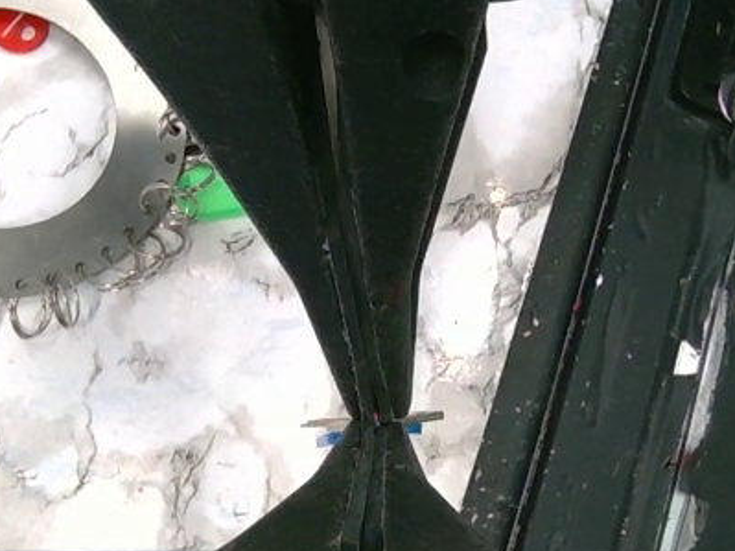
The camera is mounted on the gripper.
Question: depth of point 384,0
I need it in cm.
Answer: 7.7 centimeters

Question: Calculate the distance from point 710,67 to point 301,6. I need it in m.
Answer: 0.320 meters

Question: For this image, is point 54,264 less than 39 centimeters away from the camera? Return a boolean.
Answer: True

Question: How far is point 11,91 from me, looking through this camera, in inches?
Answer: 11.9 inches

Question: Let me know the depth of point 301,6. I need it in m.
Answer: 0.084 meters

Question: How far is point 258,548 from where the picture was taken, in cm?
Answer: 8.0 centimeters

